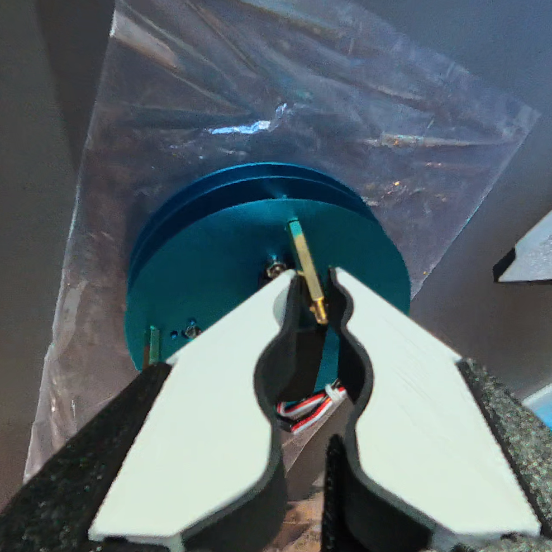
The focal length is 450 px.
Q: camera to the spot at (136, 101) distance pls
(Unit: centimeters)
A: 17.4 centimeters
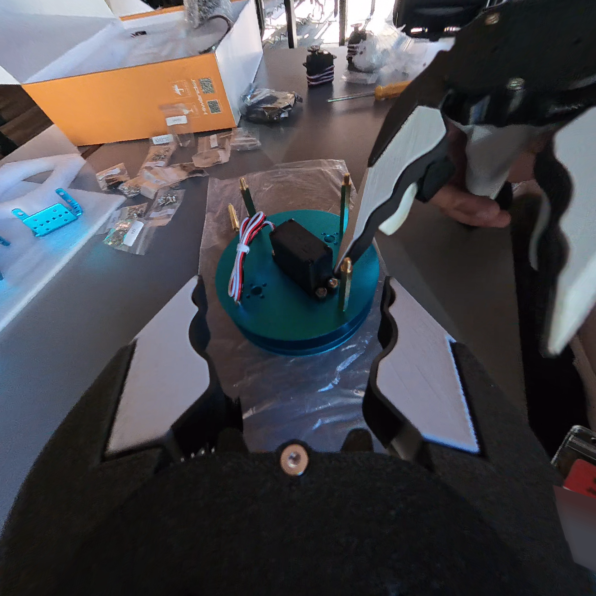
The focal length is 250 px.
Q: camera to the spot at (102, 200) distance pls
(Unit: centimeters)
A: 32.0 centimeters
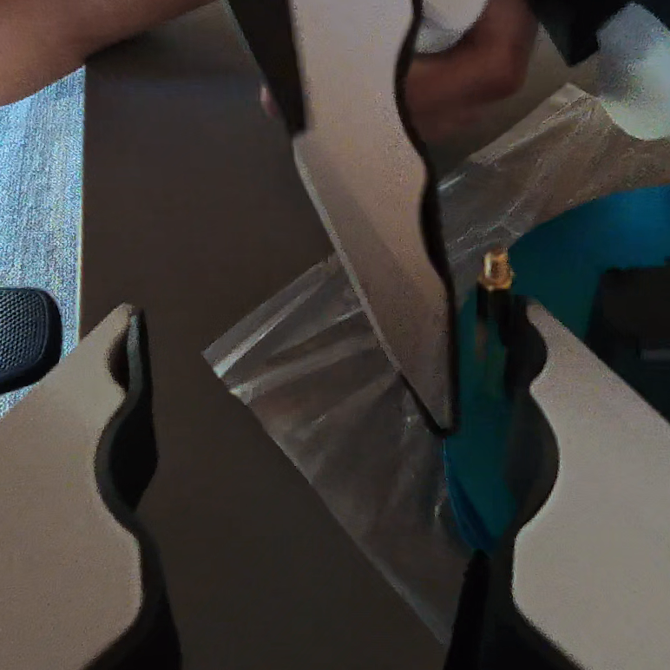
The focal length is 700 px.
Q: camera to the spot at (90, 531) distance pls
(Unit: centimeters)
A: 7.9 centimeters
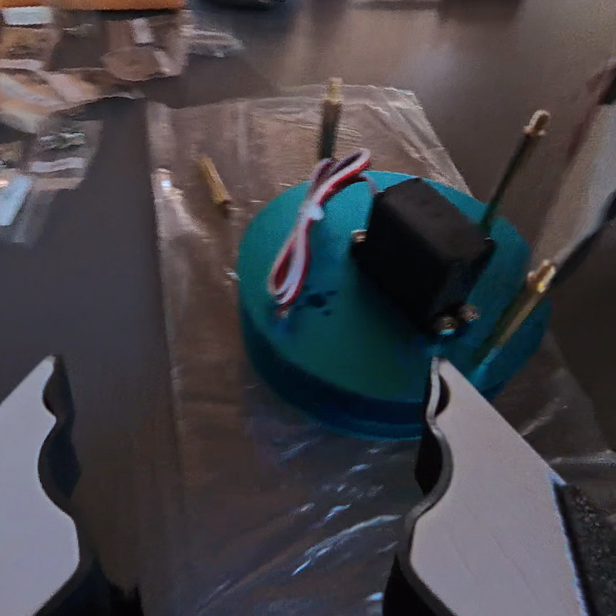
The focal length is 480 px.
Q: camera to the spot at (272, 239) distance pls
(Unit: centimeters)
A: 20.2 centimeters
